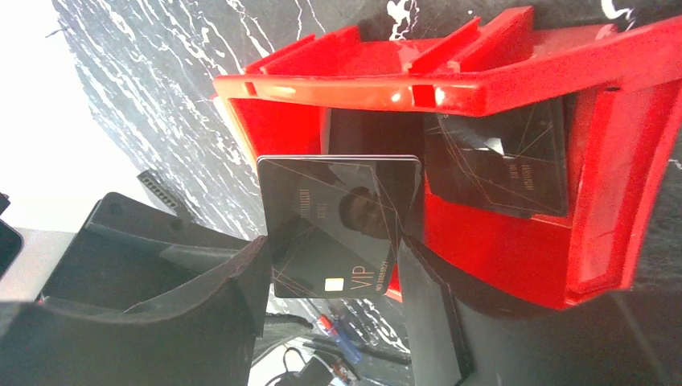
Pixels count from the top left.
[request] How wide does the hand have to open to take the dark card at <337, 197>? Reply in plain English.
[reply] The estimated width of the dark card at <337, 197> is 5.2 centimetres.
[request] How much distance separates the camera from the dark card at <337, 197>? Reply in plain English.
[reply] The estimated depth of the dark card at <337, 197> from the camera is 13.1 centimetres.
